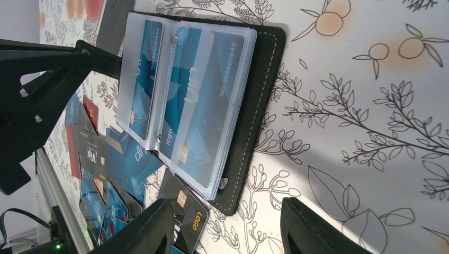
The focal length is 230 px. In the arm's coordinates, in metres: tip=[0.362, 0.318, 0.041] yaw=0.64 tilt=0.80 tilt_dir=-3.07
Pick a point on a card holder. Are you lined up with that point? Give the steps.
Card holder: at (259, 95)
Going straight down, the gripper lands at: (268, 192)
Error right in the image ≈ -0.001 m
Error up in the image ≈ 0.048 m
Image right, in the arm's axes = (cos(yaw), sin(yaw)) = (cos(0.64), sin(0.64)) = (0.802, 0.597)
Image up, in the arm's axes = (-sin(yaw), cos(yaw)) = (-0.597, 0.802)
Move = error right × image right + error up × image up = -0.001 × (0.802, 0.597) + 0.048 × (-0.597, 0.802) = (-0.029, 0.038) m
Target = tip + move = (0.362, 0.318) + (-0.029, 0.038) = (0.333, 0.356) m
Length of the move = √((-0.029)² + 0.038²) = 0.048 m
Lined up (within 0.02 m)? 0.048 ≥ 0.02, so no
